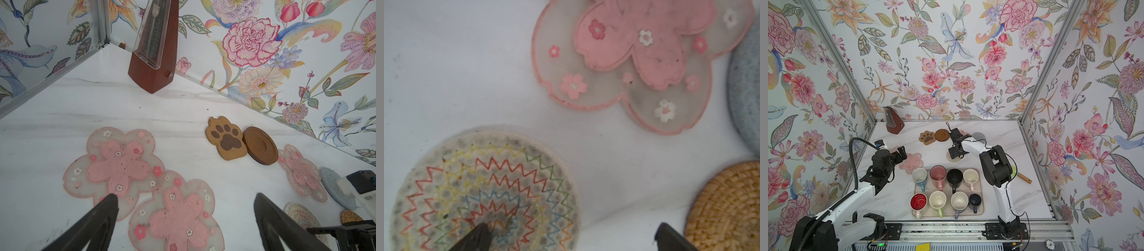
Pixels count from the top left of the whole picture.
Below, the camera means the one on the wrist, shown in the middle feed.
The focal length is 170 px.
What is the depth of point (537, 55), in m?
0.10
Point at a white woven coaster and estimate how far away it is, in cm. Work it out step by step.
Location: (498, 181)
Opposite edges: (398, 192), (578, 234)
Apparent size = sqrt((578 - 398)^2 + (234 - 192)^2) = 185 px
Actual size: about 10.5 cm
Distance from the camera = focal length * actual size / apparent size = 170 * 10.5 / 185 = 9.6 cm
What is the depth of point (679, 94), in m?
0.11
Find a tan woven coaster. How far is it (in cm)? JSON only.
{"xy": [747, 219], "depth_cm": 12.6}
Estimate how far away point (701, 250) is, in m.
0.12
